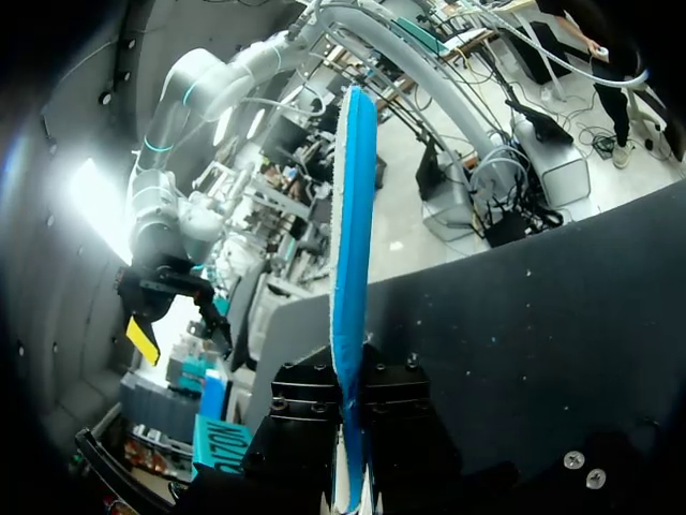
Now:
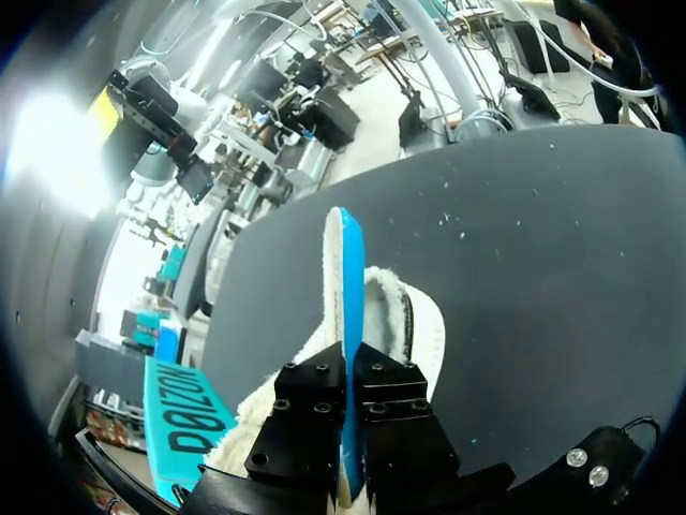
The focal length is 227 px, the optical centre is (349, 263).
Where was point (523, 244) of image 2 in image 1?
[470, 395]
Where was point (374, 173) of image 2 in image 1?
[373, 292]
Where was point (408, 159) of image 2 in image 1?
[399, 283]
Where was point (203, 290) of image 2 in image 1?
[247, 346]
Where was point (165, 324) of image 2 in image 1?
[211, 374]
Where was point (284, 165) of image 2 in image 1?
[318, 219]
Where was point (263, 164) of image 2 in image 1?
[297, 218]
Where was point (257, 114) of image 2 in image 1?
[286, 168]
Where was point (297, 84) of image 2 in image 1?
[322, 130]
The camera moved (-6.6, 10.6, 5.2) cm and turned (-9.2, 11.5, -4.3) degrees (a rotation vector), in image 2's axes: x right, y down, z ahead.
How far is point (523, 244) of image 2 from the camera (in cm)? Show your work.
Same point in image 1: (470, 395)
Lens distortion: too large to triangulate
Estimated depth ~ 13.0 cm
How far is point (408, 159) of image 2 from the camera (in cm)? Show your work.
Same point in image 1: (399, 283)
Lens distortion: too large to triangulate
Estimated depth ~ 24.6 cm
